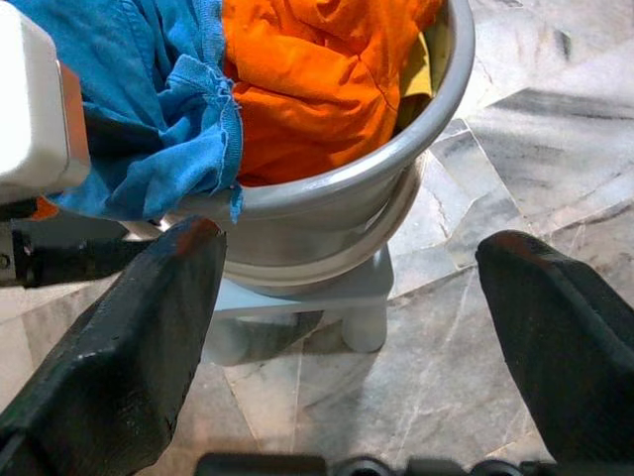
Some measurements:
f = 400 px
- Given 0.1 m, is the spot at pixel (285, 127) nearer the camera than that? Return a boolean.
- False
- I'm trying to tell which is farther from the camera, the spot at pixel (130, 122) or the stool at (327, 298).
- The stool at (327, 298)
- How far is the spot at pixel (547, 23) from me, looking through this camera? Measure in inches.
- Around 43.3 in
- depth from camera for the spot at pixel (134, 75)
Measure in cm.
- Around 21.8 cm
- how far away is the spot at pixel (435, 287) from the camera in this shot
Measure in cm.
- Around 79.2 cm
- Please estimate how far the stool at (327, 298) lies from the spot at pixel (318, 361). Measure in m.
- Around 0.277 m
